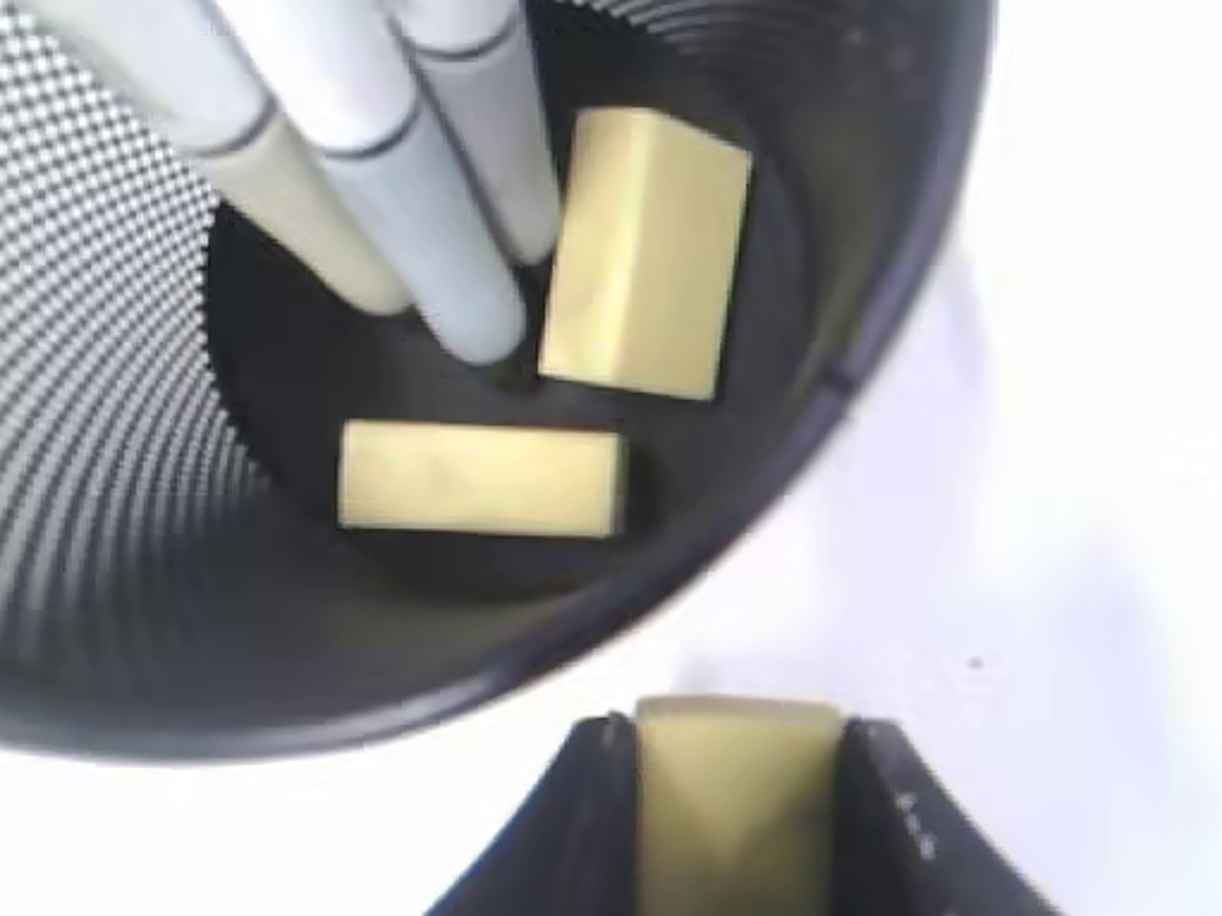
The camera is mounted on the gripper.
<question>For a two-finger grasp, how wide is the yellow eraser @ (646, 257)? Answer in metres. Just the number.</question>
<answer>0.022</answer>
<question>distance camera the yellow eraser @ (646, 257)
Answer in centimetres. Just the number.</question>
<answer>13.8</answer>
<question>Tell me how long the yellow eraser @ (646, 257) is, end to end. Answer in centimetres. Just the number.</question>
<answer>3.2</answer>
